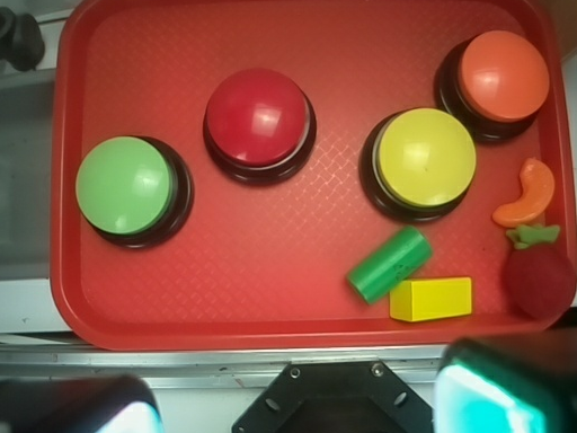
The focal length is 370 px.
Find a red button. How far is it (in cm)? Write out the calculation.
Pixel: (258, 106)
Endpoints: (206, 117), (307, 117)
Span in the image = 307 - 206 = 101 px
True span ≈ 7.1 cm
Depth = focal length · true span / span in the image = 370 · 7.1 / 101 = 26.0 cm
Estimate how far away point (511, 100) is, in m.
0.257
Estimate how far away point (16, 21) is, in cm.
27.4
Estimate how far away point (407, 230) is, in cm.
26.8
